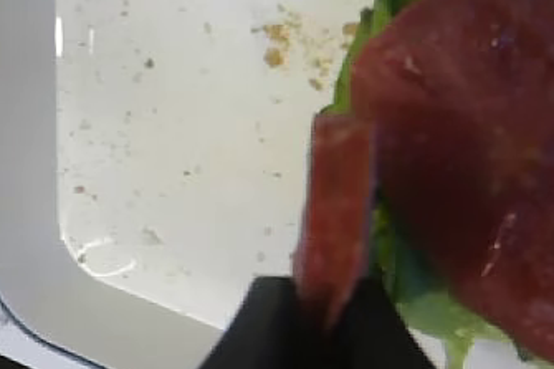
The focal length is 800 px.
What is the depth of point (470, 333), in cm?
19.2
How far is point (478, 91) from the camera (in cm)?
15.9
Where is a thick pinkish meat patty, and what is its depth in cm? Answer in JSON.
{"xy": [336, 202], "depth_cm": 10.5}
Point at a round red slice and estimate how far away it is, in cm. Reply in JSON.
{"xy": [548, 153], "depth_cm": 15.6}
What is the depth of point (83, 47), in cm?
23.6
